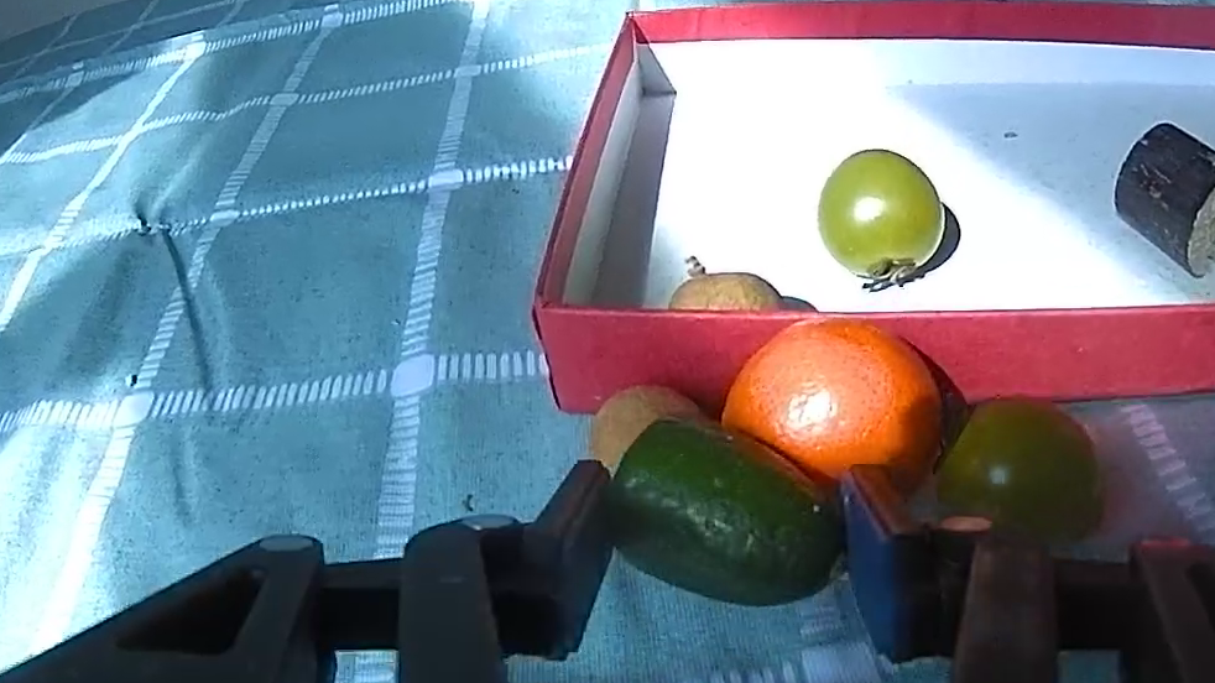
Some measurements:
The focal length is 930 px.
[request] For the quickest grab of the green checked cloth at (187, 281), should the gripper parked at the right or left edge of the picture be used?
[reply] left
[request] After exchanging the positions of the green tomato at (881, 219) and the dark green fruit at (716, 515), would the camera see the dark green fruit at (716, 515) as the more distant of the two?
[reply] yes
[request] Would you be wrong to say the green checked cloth at (187, 281) is in neither the centre nor the right of the picture?
[reply] no
[request] Would shoving the green tomato at (881, 219) leftward bring it closer to the middle of the picture?
[reply] yes
